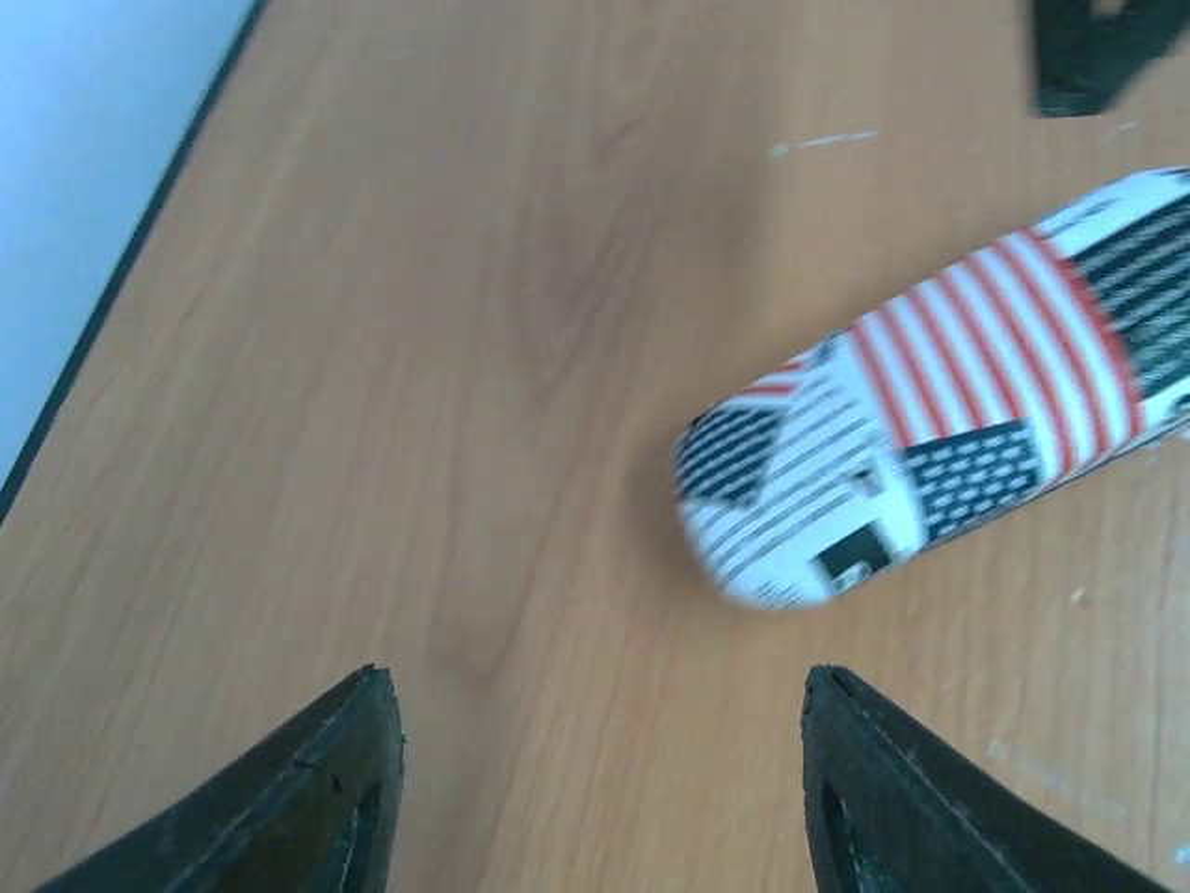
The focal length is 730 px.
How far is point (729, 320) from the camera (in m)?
0.228
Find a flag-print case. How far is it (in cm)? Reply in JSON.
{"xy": [1031, 363], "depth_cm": 16.1}
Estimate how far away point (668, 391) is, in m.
0.224
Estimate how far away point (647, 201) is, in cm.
25.2
